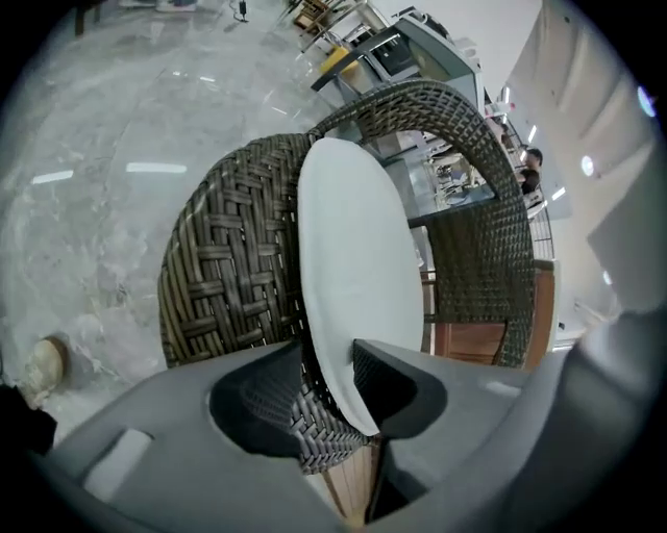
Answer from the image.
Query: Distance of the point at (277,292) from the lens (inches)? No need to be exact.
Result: Somewhere near 4 in.
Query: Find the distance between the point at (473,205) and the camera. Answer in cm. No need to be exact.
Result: It's 26 cm away.
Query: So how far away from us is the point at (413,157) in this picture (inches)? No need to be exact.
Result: 30 in.
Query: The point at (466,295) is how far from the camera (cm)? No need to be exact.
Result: 29 cm from the camera.
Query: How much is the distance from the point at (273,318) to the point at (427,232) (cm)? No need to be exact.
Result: 36 cm
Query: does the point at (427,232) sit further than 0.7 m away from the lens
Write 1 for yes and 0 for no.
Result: 0
